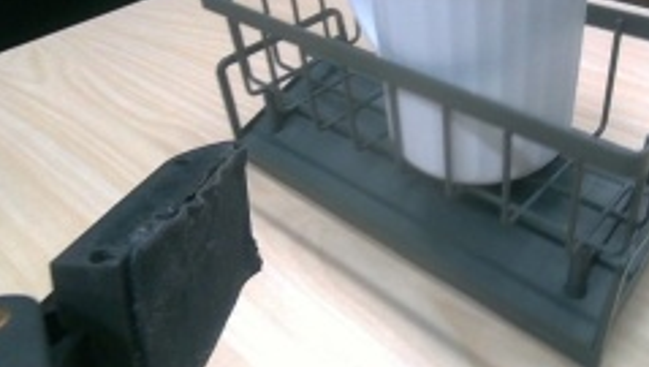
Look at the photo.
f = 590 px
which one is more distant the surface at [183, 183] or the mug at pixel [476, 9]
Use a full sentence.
Between the surface at [183, 183] and the mug at pixel [476, 9], the one lying at greater depth is the mug at pixel [476, 9].
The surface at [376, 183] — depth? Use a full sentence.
From where the picture was taken, the surface at [376, 183] is about 297mm away.
